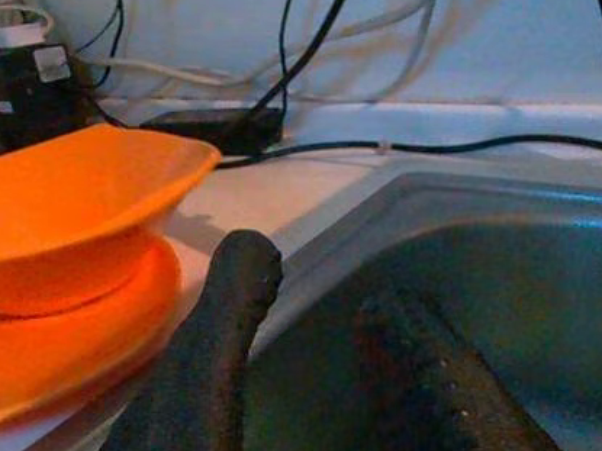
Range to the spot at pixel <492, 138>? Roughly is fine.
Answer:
Around 46 cm
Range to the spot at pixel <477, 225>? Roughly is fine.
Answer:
Around 37 cm
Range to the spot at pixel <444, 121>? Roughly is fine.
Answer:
Around 48 cm
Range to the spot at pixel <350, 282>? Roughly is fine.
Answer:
Around 33 cm
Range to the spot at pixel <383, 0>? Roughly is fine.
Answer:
Around 46 cm
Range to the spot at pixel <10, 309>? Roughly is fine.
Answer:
Around 28 cm
